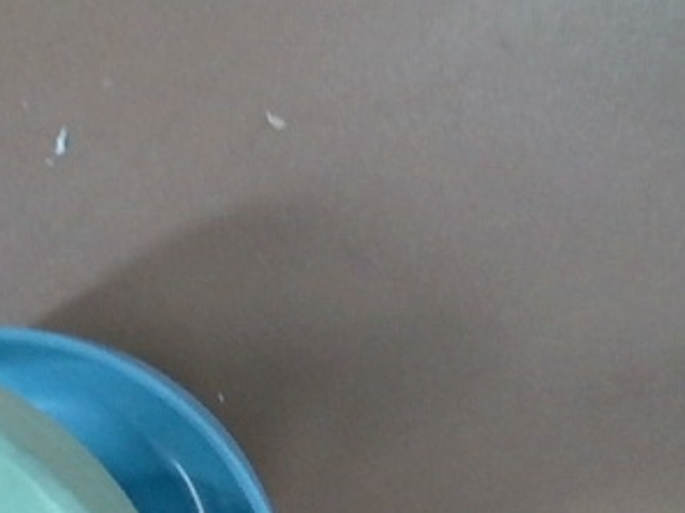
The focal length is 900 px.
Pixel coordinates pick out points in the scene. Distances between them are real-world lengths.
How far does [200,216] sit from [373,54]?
0.194 feet

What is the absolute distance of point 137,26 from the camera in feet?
0.76

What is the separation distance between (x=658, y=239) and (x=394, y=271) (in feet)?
0.21

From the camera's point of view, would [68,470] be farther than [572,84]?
No

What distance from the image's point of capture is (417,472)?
0.774 feet

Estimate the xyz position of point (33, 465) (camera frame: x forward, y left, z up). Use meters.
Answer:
(0.133, 0.048, -0.033)

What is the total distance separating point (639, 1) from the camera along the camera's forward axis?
0.23 metres

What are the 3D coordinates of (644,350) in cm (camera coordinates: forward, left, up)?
(23.1, -7.5, -2.4)

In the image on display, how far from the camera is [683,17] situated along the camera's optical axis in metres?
0.23

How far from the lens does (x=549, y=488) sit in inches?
9.23

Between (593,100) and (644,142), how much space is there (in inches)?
0.62

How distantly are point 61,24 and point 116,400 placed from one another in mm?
98

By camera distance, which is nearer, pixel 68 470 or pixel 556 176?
pixel 68 470

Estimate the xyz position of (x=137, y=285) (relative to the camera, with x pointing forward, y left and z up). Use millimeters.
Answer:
(236, 55, -8)

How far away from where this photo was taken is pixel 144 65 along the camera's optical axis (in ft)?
0.76

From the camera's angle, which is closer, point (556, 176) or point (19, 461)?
point (19, 461)

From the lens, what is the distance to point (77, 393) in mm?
222

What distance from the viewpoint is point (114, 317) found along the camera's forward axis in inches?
9.30

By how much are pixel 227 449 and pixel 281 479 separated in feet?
0.14

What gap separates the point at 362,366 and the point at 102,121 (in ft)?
0.30

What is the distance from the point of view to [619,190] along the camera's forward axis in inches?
9.01
